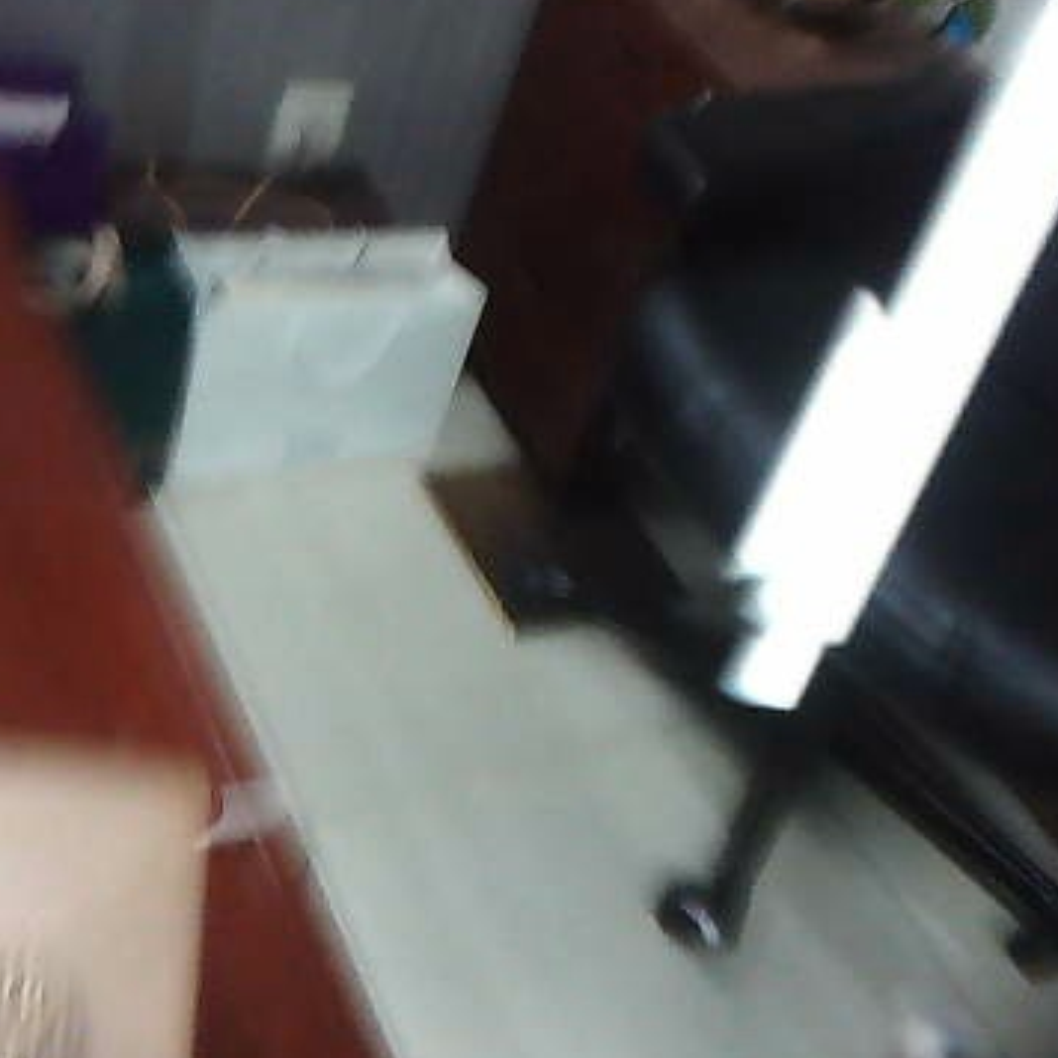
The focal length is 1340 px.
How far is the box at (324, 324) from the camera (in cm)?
160.7
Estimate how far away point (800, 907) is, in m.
1.415
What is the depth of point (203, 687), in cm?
46.9
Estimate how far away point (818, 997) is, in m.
1.342
